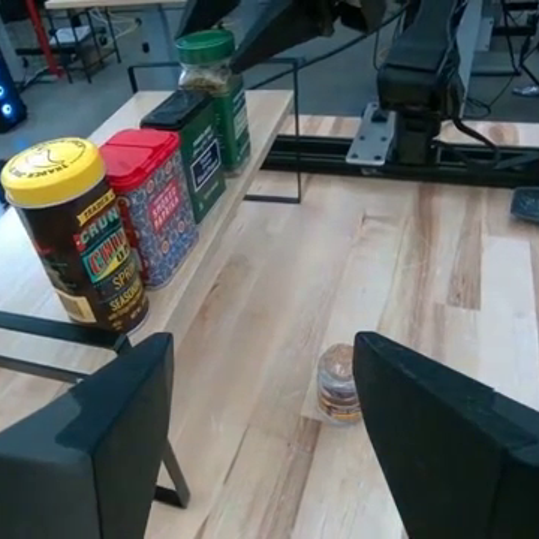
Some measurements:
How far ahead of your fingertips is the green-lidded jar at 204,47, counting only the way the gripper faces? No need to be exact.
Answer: 28 centimetres
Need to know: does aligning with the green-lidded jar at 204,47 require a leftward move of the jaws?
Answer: Yes
